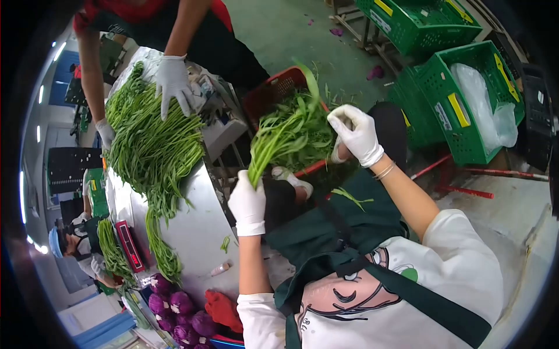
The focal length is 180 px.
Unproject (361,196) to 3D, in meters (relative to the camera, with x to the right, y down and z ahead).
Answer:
(0.197, 0.055, 0.482)

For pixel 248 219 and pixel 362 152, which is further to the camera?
pixel 248 219

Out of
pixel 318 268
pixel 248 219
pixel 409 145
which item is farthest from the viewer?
pixel 409 145

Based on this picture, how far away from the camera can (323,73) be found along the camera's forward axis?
114.2 cm

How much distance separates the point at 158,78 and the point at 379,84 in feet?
4.207

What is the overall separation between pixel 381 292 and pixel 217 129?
0.995m

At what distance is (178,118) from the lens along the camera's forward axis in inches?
16.06

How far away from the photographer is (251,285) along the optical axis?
13.07 inches

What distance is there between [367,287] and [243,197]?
277 mm

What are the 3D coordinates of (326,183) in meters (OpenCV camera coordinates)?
(0.223, 0.038, 1.181)

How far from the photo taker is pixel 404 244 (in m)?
0.241

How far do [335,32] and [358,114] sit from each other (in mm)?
1379

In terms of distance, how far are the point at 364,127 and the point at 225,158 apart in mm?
1049

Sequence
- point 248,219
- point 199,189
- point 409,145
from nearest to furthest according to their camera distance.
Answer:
point 248,219, point 199,189, point 409,145

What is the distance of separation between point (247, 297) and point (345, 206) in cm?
35.4

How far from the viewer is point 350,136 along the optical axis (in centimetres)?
30.1

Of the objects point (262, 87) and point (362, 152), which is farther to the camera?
point (262, 87)

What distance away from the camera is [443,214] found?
253 millimetres

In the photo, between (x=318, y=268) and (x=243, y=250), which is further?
(x=243, y=250)

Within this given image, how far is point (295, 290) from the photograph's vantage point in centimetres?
26.2

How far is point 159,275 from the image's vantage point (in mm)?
537

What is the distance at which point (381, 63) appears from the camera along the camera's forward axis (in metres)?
1.001

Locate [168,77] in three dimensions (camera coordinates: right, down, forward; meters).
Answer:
(-0.312, -0.252, 0.317)
